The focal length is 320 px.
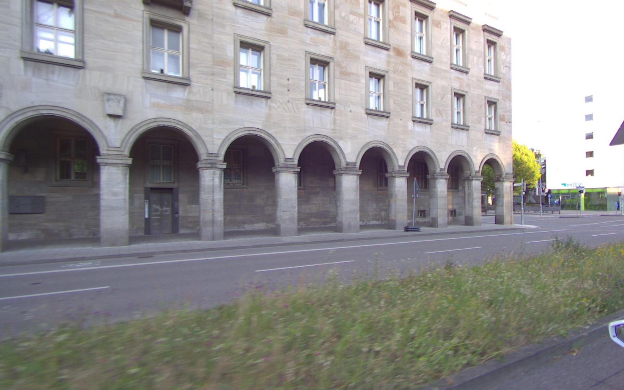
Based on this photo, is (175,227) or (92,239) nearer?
(92,239)

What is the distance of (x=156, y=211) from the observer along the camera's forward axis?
16587mm

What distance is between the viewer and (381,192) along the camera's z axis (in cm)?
2304

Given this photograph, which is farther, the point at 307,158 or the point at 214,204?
the point at 307,158

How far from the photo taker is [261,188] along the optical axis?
1868cm

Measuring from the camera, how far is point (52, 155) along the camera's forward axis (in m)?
14.0

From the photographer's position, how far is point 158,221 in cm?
1660

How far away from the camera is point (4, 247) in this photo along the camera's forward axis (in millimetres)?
10889

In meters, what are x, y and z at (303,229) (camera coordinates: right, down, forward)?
(-0.62, 1.66, 17.36)

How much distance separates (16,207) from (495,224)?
85.0 feet

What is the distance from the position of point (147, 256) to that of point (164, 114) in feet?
19.3

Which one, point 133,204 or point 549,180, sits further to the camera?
point 549,180

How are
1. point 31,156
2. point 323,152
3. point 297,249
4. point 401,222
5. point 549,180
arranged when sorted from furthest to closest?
point 549,180
point 323,152
point 401,222
point 31,156
point 297,249

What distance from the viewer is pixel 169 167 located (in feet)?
54.2

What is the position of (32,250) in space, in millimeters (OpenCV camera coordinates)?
(-9227, 1682, 10480)

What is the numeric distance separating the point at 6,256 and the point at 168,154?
803 centimetres

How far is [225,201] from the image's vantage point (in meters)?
17.6

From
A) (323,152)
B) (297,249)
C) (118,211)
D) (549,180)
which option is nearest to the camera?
(297,249)

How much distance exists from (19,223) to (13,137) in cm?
344

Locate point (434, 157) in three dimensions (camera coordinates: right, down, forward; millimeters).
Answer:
(7806, -2511, 20763)

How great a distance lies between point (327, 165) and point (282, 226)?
6675mm

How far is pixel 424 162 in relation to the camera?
2125cm

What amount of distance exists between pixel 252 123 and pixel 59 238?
912 centimetres
